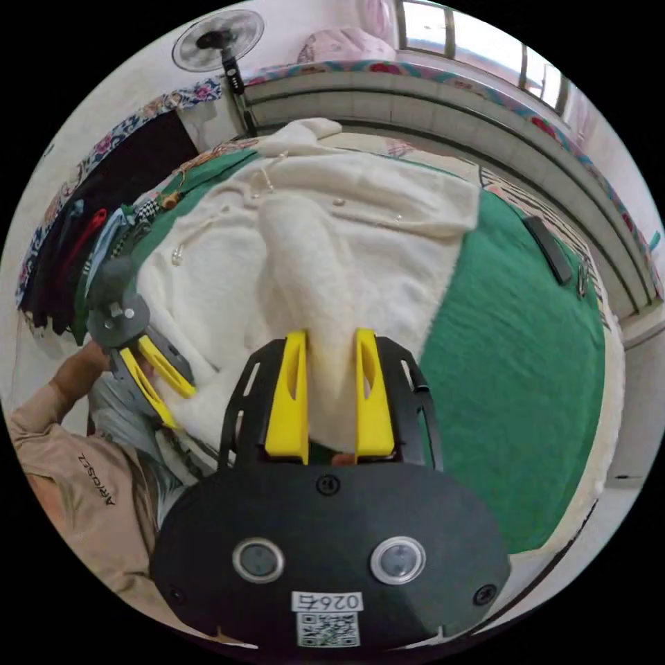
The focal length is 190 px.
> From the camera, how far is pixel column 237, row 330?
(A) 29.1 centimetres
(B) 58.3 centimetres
A
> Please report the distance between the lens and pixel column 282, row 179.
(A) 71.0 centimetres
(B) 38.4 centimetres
B
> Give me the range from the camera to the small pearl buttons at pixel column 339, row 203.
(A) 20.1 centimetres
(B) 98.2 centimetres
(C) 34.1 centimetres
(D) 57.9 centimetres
C
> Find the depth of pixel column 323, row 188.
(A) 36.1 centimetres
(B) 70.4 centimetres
A
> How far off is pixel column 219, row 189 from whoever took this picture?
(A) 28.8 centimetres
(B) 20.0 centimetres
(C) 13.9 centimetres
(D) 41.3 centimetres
D
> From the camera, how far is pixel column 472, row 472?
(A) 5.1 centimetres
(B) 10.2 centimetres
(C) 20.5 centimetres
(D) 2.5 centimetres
C
